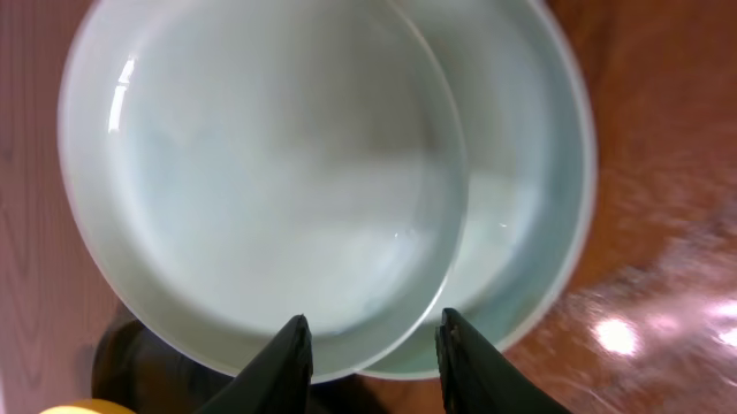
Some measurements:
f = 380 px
- The offset mint plates @ (265, 173): left or right of the hand?
- Left, no doubt.
- How far must the end effector move forward until its tips are level with the offset mint plates @ (265, 173)?
- About 81 millimeters along the axis.
